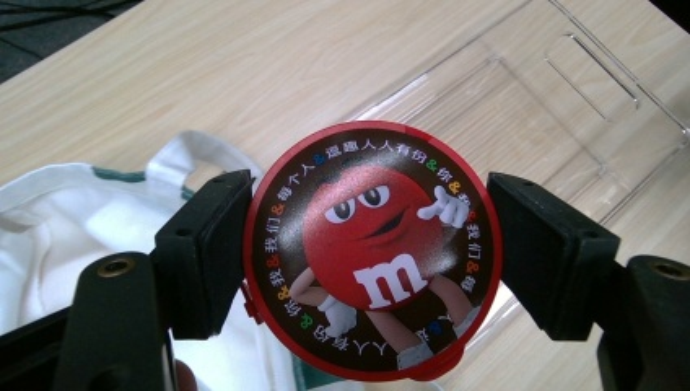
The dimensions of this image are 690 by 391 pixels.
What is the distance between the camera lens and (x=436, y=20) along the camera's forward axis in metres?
0.36

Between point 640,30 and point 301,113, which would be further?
point 640,30

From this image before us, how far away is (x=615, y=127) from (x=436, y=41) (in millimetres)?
192

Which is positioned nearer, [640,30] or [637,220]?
[637,220]

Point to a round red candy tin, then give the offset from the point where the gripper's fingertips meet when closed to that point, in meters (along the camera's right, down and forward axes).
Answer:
(373, 248), offset (-0.004, 0.009, -0.035)

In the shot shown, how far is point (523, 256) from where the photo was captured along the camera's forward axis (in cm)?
8.0

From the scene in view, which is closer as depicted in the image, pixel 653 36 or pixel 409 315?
pixel 409 315

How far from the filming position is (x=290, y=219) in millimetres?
78

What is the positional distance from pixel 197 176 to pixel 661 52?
0.47 metres

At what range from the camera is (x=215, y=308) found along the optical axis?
6.9 cm

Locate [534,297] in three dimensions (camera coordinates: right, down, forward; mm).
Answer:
(41, 22, 77)

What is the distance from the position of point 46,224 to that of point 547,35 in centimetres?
48.2

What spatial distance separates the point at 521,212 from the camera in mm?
80

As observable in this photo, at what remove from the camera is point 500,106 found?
1.102 ft

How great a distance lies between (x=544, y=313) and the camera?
74 millimetres

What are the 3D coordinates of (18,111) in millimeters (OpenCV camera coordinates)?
(-293, -76, 315)

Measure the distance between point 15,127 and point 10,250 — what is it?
139 millimetres

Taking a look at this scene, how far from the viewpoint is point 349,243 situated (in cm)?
7.6
